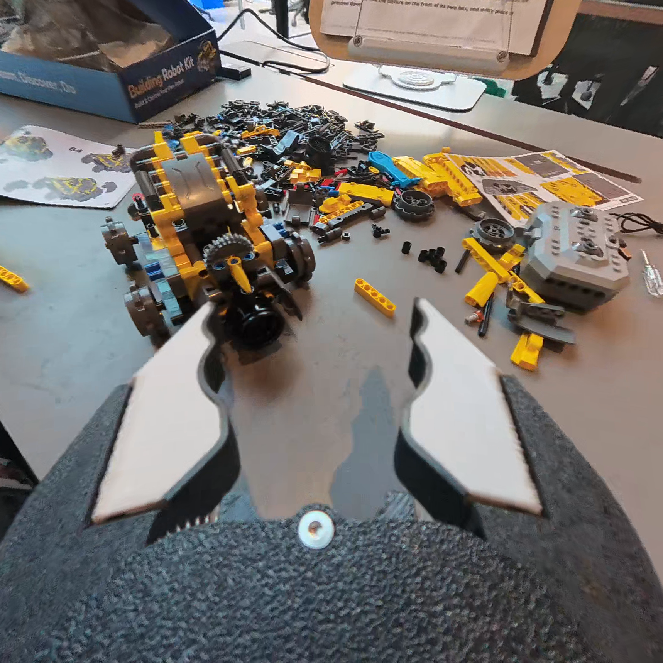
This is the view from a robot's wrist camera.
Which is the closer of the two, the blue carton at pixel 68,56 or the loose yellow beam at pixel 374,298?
the loose yellow beam
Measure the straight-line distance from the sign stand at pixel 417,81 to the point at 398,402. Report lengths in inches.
23.6 in
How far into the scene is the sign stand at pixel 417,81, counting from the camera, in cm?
54.3 cm
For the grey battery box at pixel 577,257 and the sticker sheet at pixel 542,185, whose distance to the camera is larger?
the sticker sheet
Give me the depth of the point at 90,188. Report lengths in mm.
312 mm
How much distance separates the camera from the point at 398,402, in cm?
19.5 cm
